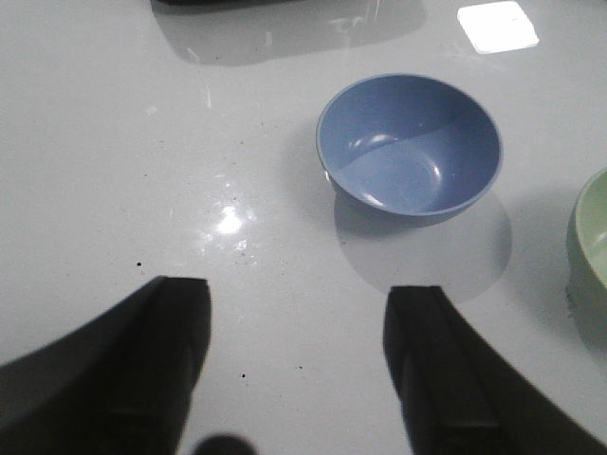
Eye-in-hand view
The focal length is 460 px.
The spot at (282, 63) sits 0.464 m from the camera.
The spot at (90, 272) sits 0.348 m from the camera.
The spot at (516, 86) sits 0.439 m from the camera.
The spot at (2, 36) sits 0.496 m from the camera.
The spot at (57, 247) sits 0.359 m from the camera.
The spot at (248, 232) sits 0.363 m from the camera.
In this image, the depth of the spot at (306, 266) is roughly 0.347 m.
